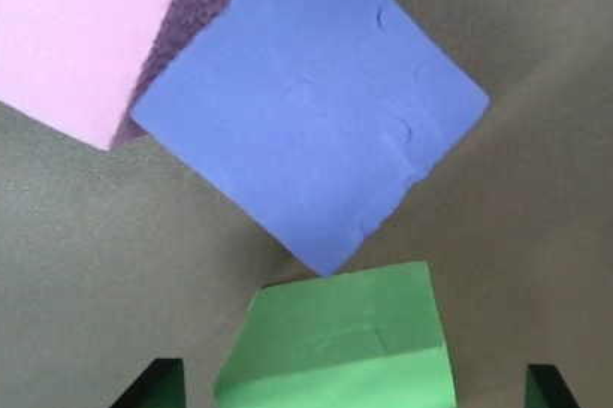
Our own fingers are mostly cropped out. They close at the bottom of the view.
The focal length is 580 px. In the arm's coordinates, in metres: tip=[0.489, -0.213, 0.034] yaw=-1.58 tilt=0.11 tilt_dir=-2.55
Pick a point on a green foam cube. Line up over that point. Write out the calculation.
Green foam cube: at (346, 399)
Spot straight below the gripper: (355, 392)
Offset right in the picture ~ -0.001 m
Offset up in the picture ~ 0.012 m
Picture right, in the arm's axes = (cos(yaw), sin(yaw)) = (cos(-1.58), sin(-1.58)) = (-0.009, -1.000)
Picture up, in the arm's axes = (-sin(yaw), cos(yaw)) = (1.000, -0.009)
Move = offset right * picture right + offset up * picture up = -0.001 * (-0.009, -1.000) + 0.012 * (1.000, -0.009) = (0.012, 0.001) m
Goal = tip + move = (0.489, -0.213) + (0.012, 0.001) = (0.501, -0.212) m
Distance to move = sqrt(0.012**2 + 0.001**2) = 0.012 m
Already lined up (within 0.02 m)? 0.012 < 0.02, so yes
